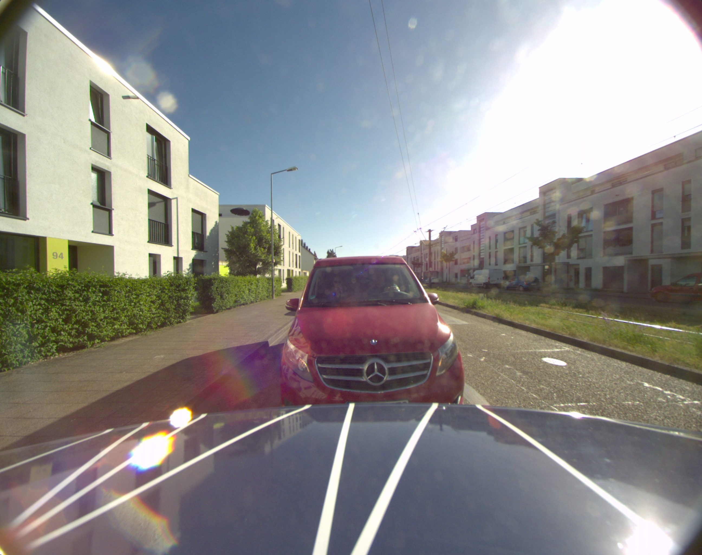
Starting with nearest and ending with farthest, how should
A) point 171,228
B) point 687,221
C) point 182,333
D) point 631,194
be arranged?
point 182,333 < point 171,228 < point 687,221 < point 631,194

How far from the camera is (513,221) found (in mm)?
37804

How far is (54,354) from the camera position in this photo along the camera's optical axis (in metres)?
4.39

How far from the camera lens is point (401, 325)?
8.75ft

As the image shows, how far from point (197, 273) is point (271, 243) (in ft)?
17.1

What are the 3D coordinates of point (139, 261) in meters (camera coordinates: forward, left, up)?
(10.39, 8.96, 0.79)

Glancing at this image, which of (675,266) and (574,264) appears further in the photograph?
(574,264)

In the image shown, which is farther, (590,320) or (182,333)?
(590,320)

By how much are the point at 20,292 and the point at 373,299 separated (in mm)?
5565

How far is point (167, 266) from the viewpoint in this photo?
11971 mm

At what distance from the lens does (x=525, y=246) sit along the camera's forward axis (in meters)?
35.4

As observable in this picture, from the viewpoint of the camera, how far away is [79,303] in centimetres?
468

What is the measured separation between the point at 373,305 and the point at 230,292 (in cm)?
875

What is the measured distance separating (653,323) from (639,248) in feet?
67.4

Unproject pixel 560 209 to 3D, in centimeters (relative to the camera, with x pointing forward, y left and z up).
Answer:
(2941, -2484, 844)

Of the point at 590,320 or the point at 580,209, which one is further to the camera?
the point at 580,209

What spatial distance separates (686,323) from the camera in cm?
821

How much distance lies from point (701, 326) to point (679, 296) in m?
9.53

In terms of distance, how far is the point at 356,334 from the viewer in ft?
8.16

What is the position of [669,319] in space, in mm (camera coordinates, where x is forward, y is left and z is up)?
(8803, -11312, -1417)

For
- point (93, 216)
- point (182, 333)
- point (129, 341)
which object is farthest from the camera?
point (93, 216)

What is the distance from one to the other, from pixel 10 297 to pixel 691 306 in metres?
25.3

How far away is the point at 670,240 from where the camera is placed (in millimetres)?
19427
